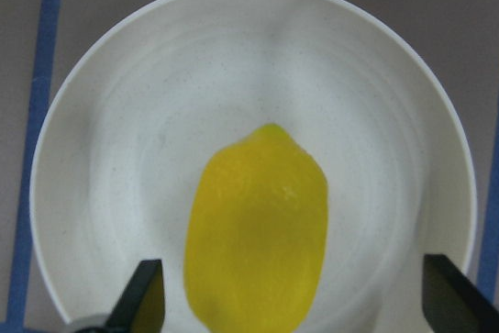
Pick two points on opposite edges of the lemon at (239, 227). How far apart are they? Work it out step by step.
Actual span ≈ 5.5 cm
Endpoints: (189, 223), (325, 235)
Apparent span = √((325 - 189)² + (235 - 223)²) = 137 px
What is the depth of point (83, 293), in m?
0.201
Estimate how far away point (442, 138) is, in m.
0.193
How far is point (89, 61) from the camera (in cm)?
19.1
